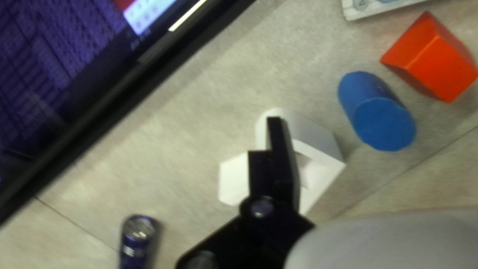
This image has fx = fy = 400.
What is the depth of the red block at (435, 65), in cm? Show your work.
True span ≈ 4.9 cm
Opposite edges: (402, 34), (462, 92)
Span in pixels = sqrt((462 - 402)^2 + (92 - 34)^2) = 83 px
Depth = focal length * true span / span in pixels = 400 * 4.9 / 83 = 23.6 cm
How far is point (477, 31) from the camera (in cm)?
25.2
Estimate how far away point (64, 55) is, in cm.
24.3
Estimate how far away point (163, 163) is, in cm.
28.9
